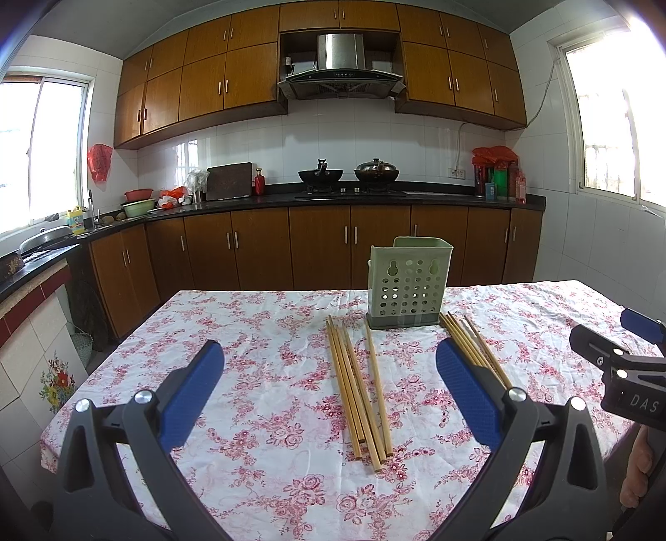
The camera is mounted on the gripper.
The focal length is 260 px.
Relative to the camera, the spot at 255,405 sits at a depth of 0.261m.
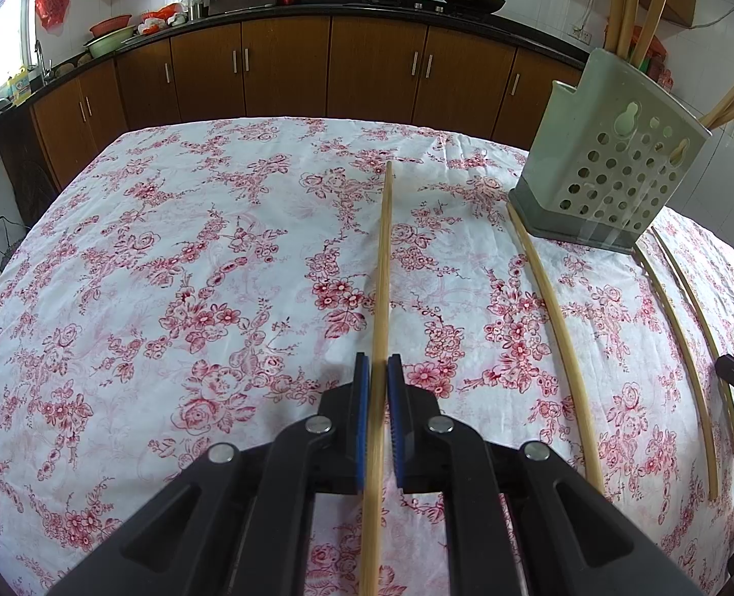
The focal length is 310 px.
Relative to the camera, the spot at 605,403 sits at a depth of 0.124m.
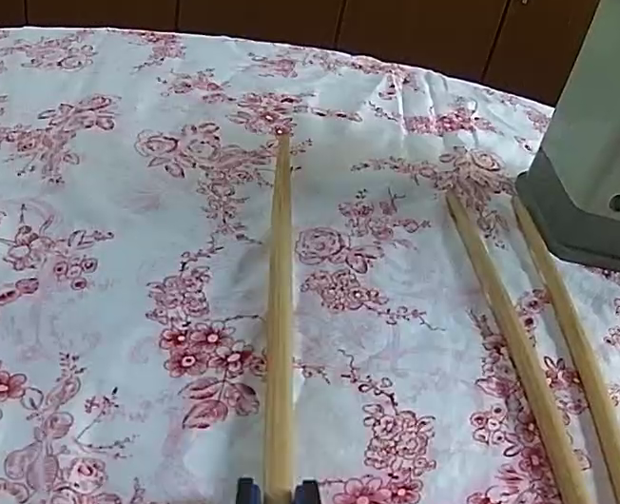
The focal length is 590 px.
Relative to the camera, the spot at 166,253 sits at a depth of 0.177m.
